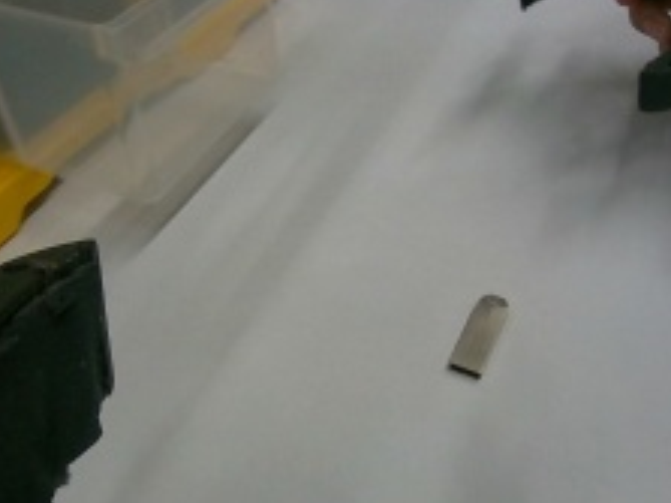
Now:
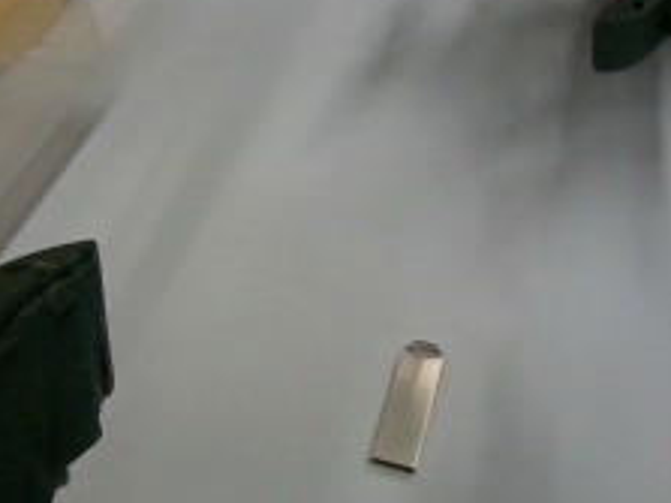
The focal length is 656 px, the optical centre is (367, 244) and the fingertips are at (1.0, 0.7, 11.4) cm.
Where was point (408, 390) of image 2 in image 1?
[481, 326]
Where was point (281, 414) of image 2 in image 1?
[385, 330]
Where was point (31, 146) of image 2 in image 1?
[219, 129]
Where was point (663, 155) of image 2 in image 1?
out of view
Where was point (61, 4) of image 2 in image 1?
[235, 35]
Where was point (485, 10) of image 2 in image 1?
[569, 72]
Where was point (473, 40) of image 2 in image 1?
[557, 93]
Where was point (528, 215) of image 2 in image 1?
[581, 220]
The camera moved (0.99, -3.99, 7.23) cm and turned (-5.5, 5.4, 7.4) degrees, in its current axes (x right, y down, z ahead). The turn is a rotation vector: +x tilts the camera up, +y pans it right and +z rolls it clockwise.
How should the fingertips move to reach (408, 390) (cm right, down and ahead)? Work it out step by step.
Match in image 1: (481, 326)
Lens distortion: small
Without the rotation = (481, 326) rotated by (5.5, -5.4, -7.4) degrees = (423, 251)
Disparity in y = 251 − 390 = -139 px
Pixels from centre = 251 − 244 = 7 px
Depth = (focal length × move down − pixels from centre × move ahead) / disparity = (656 × (-3.99) − 7 × 7.23) / (-139) = (-2617.44 − 50.61) / (-139) = -2668.05 / (-139) = 19.2 cm
Right of the camera = (x − centre x) × depth / focal length = (408 − 367) × 19.2 / 656 = 1.2 cm
Down from the camera = (y − centre y) × depth / focal length = (390 − 244) × 19.2 / 656 = 4.3 cm
Offset = (right, down, depth) − fingertips = (1.2, 4.3, 19.2) − (1.0, 0.7, 11.4) = (0.2, 3.6, 7.8) cm
Between the fingers? no
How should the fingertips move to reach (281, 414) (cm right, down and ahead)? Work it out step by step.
Match in image 1: (385, 330)
Lens distortion: small
Without the rotation = (385, 330) rotated by (5.5, -5.4, -7.4) degrees = (330, 268)
Disparity in y = 268 − 414 = -146 px
Pixels from centre = 268 − 244 = 24 px
Depth = (focal length × move down − pixels from centre × move ahead) / disparity = (656 × (-3.99) − 24 × 7.23) / (-146) = (-2617.44 − 173.52) / (-146) = -2790.96 / (-146) = 19.1 cm
Right of the camera = (x − centre x) × depth / focal length = (281 − 367) × 19.1 / 656 = -2.5 cm
Down from the camera = (y − centre y) × depth / focal length = (414 − 244) × 19.1 / 656 = 4.9 cm
Offset = (right, down, depth) − fingertips = (-2.5, 4.9, 19.1) − (1.0, 0.7, 11.4) = (-3.5, 4.2, 7.7) cm
Between the fingers? no
